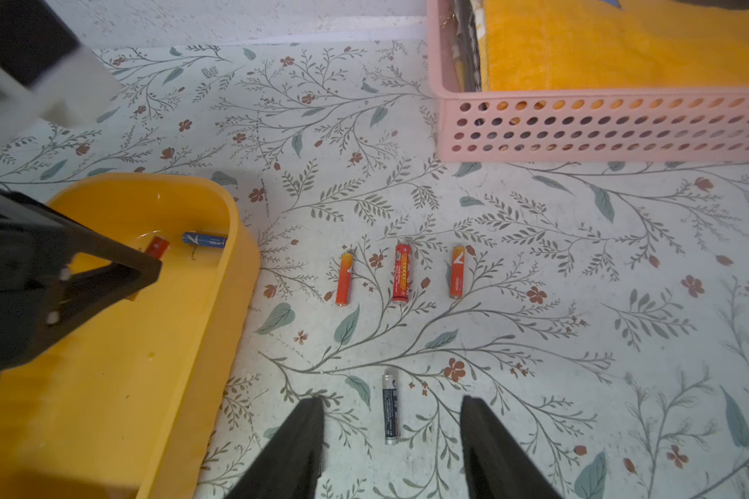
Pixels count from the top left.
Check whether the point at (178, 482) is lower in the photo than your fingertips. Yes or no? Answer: yes
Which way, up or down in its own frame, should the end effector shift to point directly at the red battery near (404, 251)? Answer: down
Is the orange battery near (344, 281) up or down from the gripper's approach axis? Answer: down
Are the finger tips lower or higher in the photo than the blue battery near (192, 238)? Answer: lower
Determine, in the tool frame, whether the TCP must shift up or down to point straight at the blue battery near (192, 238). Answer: down
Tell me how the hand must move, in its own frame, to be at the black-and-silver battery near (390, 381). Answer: left by 0.2 cm, down by 8.8 cm and forward by 8.9 cm
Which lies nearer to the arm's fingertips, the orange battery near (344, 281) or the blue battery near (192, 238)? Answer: the orange battery
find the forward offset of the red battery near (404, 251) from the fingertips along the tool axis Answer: 16.2 cm
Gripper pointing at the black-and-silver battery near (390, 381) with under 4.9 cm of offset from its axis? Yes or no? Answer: no
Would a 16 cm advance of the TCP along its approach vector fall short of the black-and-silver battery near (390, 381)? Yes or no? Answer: no
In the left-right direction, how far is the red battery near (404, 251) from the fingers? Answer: right by 1.0 cm
